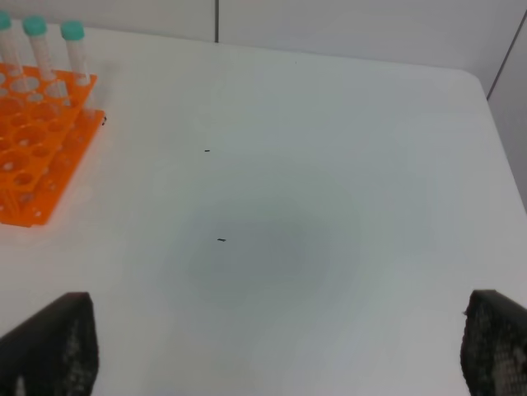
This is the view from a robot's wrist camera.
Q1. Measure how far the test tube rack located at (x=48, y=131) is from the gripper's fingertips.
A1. 42.0 cm.

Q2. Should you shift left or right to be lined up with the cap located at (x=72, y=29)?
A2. Left.

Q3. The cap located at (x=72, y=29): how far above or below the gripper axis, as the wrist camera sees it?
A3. Up by 3.6 cm.

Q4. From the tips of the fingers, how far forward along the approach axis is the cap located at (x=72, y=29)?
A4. 41.1 cm.

